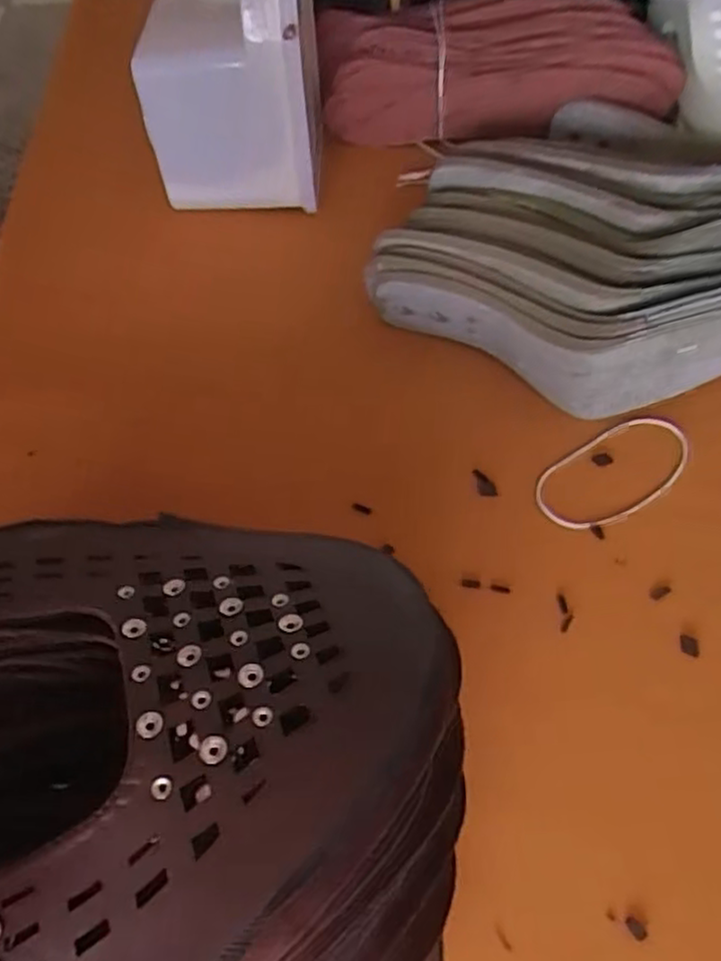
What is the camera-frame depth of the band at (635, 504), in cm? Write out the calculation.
Opposite edges: (545, 518), (682, 430)
Real size across the line of sight ≈ 9.4 cm
Size in pixels = √((682 - 545)² + (518 - 430)²) = 163 px
Focal length ≈ 710 px
Depth = focal length × real size / size in pixels = 710 × 9.4 / 163 = 40.9 cm
